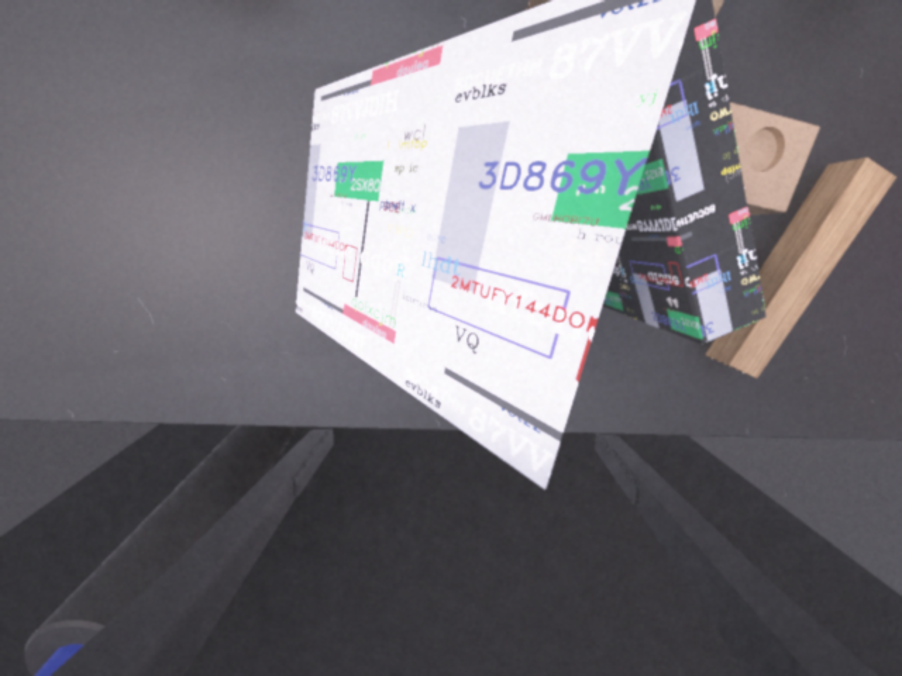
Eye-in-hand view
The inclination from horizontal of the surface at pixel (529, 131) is 52 deg.
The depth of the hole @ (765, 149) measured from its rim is 0.2 inches.
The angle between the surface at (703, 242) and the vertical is 90 deg.
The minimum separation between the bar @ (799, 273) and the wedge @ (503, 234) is 7.6 inches.
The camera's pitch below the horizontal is 74 deg.
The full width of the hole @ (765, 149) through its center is 0.9 inches.
